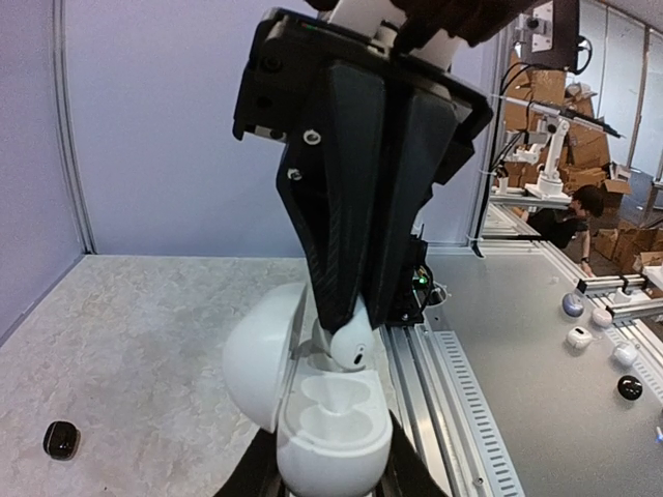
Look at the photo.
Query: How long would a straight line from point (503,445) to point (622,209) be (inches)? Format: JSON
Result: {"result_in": 180.7}
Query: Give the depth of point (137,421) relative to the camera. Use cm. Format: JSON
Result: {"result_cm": 37.7}
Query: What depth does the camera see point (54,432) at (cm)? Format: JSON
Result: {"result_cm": 31.0}
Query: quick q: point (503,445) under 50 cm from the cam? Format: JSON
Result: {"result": true}
